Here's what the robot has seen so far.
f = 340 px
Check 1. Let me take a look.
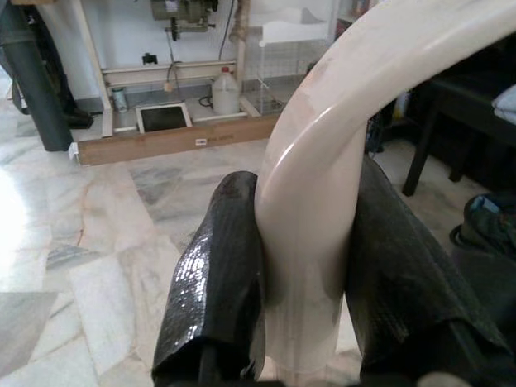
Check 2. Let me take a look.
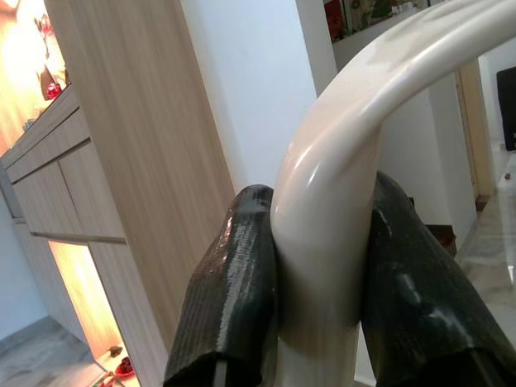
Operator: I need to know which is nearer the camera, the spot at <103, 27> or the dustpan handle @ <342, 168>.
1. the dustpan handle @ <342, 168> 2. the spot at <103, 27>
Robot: 1. the dustpan handle @ <342, 168>
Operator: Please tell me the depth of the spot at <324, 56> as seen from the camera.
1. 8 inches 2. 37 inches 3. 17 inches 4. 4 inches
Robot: 2. 37 inches
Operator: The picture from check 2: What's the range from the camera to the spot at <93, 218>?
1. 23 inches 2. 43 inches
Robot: 2. 43 inches
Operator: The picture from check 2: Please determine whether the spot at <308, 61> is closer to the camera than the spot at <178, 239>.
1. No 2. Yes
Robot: 2. Yes
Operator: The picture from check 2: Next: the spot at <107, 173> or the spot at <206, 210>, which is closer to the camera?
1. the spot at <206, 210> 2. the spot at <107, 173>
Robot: 2. the spot at <107, 173>
